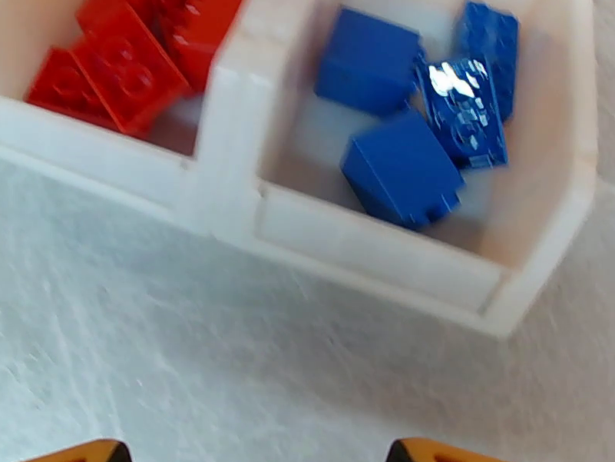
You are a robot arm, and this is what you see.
To crop away whatever lies beyond the blue brick at (372, 56), on the side opposite the red studded plastic brick at (133, 75), which edge of the image would you trim, left or right? Right
If you traced a finger across the picture starting from its left side, would it hit the red studded plastic brick at (133, 75) after the blue brick at (372, 56)? No
